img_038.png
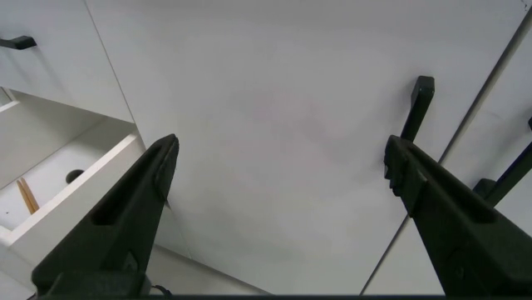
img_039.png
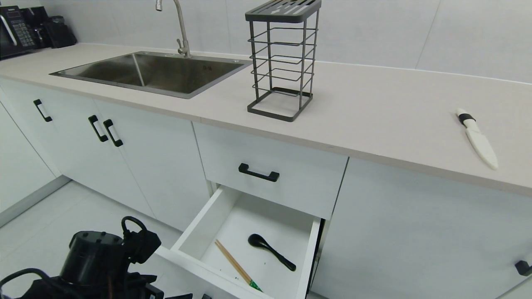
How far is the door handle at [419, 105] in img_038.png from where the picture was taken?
20.6 cm
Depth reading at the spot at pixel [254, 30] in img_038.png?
24.4 cm
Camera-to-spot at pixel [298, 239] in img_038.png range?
41.8 cm
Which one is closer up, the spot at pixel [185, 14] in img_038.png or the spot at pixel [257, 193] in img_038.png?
The spot at pixel [185, 14] in img_038.png
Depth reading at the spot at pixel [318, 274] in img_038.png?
45.7 cm
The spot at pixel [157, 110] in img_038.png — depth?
36.9 cm
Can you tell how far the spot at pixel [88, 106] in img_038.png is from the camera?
45.7 cm
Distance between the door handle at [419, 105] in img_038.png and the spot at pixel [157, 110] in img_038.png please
31.1 cm
